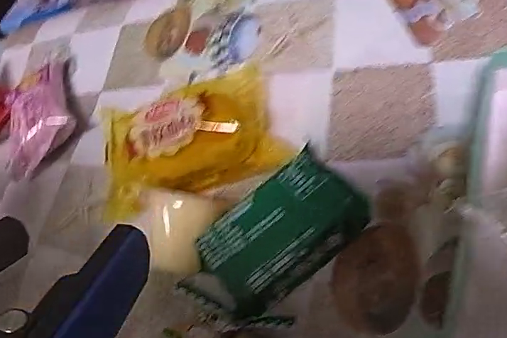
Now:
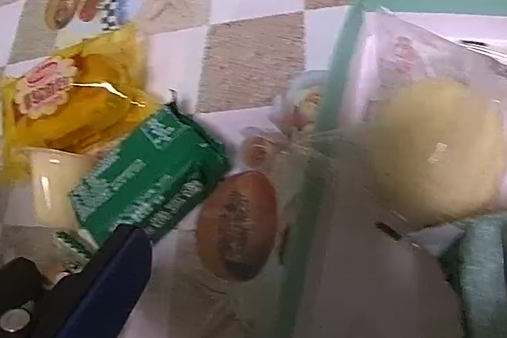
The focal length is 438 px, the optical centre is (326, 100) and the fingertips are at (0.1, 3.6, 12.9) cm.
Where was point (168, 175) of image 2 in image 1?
[312, 227]
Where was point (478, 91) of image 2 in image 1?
out of view
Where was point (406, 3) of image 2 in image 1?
out of view
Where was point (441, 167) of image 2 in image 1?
out of view
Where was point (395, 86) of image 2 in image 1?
out of view
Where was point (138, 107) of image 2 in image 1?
[262, 150]
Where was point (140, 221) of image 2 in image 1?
[281, 273]
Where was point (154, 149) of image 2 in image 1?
[294, 199]
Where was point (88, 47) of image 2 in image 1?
[212, 86]
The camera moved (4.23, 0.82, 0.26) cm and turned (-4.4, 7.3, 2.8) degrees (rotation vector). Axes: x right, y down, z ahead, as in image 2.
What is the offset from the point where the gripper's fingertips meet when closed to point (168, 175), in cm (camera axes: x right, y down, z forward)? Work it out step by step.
In image 1: (312, 227)
Lens distortion: too large to triangulate
Depth by eye ~ 18.0 cm
Right of the camera ~ -6.9 cm
Down from the camera ~ 3.2 cm
Offset = (right, down, depth) - fingertips = (-6.9, 3.2, 18.0) - (0.1, 3.6, 12.9) = (-7.0, -0.4, 5.1) cm
Between the fingers? no
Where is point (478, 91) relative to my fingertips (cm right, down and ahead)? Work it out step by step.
In image 1: out of view, so can't triangulate
Depth by eye ~ 16.0 cm
Right of the camera ~ 5.8 cm
Down from the camera ~ -0.4 cm
Offset = (right, down, depth) - fingertips = (5.8, -0.4, 16.0) - (0.1, 3.6, 12.9) = (5.7, -4.0, 3.1) cm
Between the fingers? no
